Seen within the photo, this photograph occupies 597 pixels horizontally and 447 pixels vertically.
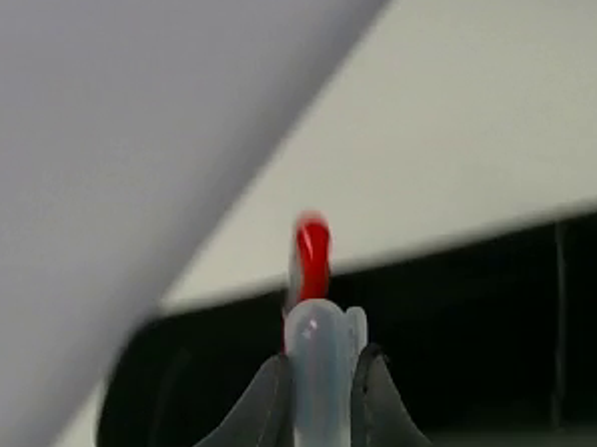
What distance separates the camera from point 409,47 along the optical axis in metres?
0.405

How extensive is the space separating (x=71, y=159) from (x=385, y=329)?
0.855 ft

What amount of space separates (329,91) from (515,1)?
0.357 feet

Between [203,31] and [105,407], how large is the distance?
23.7 cm

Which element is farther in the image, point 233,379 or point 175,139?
point 175,139

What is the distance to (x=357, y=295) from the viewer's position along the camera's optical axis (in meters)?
0.208

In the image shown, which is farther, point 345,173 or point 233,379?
point 345,173

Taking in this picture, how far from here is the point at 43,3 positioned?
1.254ft

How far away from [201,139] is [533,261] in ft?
0.958

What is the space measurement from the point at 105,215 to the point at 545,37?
0.242 meters

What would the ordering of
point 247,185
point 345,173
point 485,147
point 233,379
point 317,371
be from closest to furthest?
point 317,371 → point 233,379 → point 485,147 → point 345,173 → point 247,185

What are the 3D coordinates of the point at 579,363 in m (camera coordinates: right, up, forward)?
(0.056, -0.028, 0.153)

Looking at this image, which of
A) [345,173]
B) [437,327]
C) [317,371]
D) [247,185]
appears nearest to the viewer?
[317,371]

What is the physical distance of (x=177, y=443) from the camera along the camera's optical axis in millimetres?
227

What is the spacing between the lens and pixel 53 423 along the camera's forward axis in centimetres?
46.4

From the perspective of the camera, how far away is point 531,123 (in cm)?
32.4

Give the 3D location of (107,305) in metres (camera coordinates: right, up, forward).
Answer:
(-0.107, -0.047, 0.453)

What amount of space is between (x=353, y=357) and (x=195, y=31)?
0.317 metres

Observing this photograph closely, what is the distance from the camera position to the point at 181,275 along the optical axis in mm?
438

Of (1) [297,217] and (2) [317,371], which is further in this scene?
(1) [297,217]

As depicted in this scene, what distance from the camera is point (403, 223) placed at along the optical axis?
34.2 centimetres

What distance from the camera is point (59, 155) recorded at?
0.411 m

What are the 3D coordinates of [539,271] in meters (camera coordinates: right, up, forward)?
(0.055, -0.011, 0.176)
